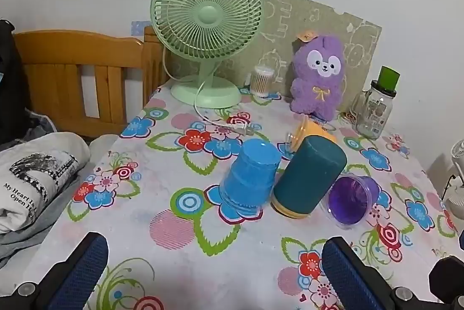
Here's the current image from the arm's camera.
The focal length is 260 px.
Do you know how wide the blue cup at (x=246, y=186) is in cm? Reply in plain English.
To grasp the blue cup at (x=246, y=186), the gripper must open about 6.0 centimeters.
Tell me the distance from the viewpoint to the purple cup at (x=351, y=196). (in cm) Reply in plain English.
Along the camera's viewing axis, the purple cup at (x=351, y=196) is 35.4 centimeters out.
what length is the blue cup at (x=246, y=186)
(in cm) Reply in plain English.
From one end to the other, the blue cup at (x=246, y=186) is roughly 9.8 centimeters.
Between the green desk fan and the blue cup at (x=246, y=186), which is at greater depth? Reply in plain English.
Between the green desk fan and the blue cup at (x=246, y=186), the greater distance from the camera belongs to the green desk fan.
